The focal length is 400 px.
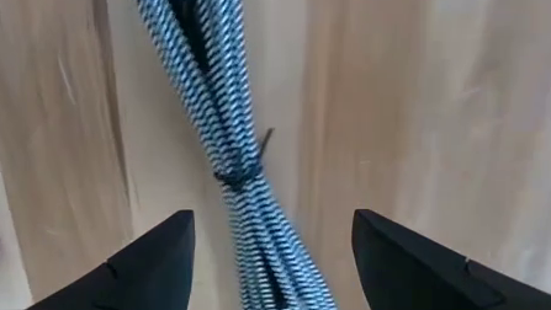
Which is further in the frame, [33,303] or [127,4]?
[33,303]

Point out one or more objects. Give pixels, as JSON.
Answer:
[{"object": "braided cable", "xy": [247, 181]}]

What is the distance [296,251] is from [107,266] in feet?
0.222

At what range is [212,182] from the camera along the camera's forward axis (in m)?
0.130

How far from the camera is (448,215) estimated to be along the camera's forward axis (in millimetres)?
133

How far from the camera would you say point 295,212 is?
0.134 m

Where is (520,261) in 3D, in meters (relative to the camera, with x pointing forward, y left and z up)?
(0.138, -0.081, -0.035)

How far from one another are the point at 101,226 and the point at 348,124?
9.2 centimetres

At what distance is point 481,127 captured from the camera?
122mm

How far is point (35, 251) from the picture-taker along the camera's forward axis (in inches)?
5.59

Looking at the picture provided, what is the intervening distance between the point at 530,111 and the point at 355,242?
6.5 centimetres

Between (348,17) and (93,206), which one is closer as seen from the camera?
(348,17)

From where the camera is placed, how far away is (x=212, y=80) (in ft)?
0.345

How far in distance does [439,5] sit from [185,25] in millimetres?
68

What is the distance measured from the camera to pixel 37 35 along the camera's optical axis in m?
0.114

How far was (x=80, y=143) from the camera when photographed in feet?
0.414

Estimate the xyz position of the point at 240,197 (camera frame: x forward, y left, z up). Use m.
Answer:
(0.118, 0.010, -0.013)
